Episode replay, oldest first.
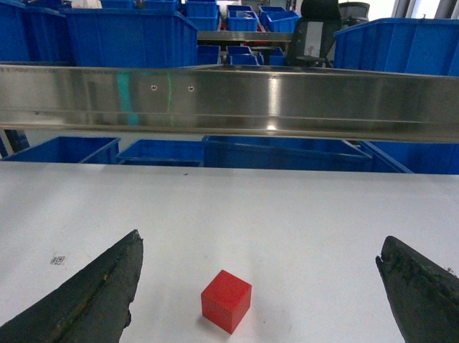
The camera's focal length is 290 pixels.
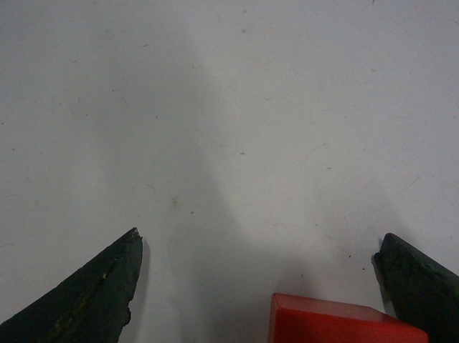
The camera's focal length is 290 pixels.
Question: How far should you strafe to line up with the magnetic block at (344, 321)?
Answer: Right by 0.018 metres

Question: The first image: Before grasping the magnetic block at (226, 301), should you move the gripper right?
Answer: No

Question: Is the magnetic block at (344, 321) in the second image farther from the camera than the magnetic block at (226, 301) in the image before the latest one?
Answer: No

